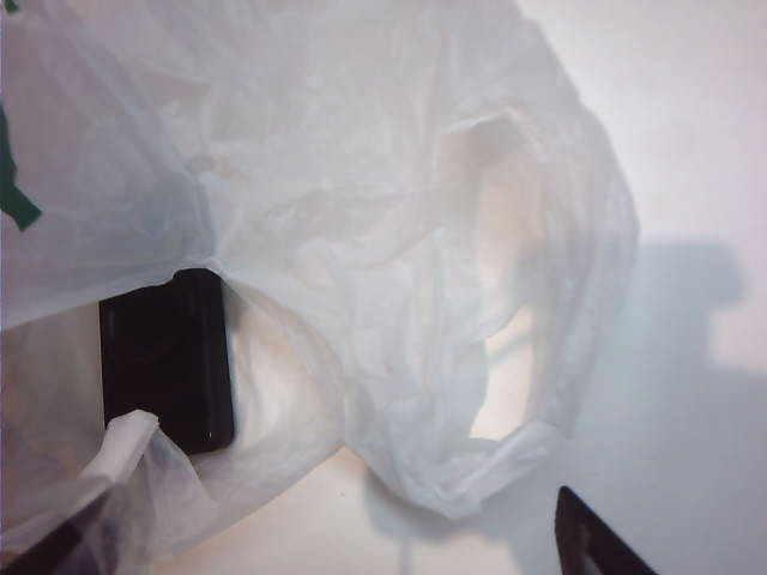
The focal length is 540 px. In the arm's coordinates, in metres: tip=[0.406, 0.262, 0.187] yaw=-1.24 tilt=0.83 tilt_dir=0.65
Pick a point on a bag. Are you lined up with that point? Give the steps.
Bag: pixel (392, 174)
Spot straight below the gripper: (484, 450)
Gap right in the image ≈ -0.039 m
Gap up in the image ≈ 0.126 m
Image right, in the arm's axes = (cos(yaw), sin(yaw)) = (cos(-1.24), sin(-1.24)) = (0.325, -0.946)
Image up, in the arm's axes = (-sin(yaw), cos(yaw)) = (0.946, 0.325)
Move = gap right · image right + gap up · image up = -0.039 · (0.325, -0.946) + 0.126 · (0.946, 0.325) = (0.107, 0.078) m
Target = tip + move = (0.406, 0.262) + (0.107, 0.078) = (0.513, 0.340) m
Length of the move = √(0.107² + 0.078²) = 0.132 m
Lined up (within 0.02 m)? 0.132 ≥ 0.02, so no
